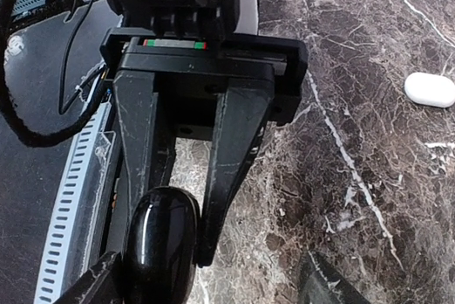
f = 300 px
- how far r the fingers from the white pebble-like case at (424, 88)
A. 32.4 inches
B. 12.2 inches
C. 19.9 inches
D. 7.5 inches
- B
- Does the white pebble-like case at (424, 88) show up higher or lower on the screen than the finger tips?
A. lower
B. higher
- B
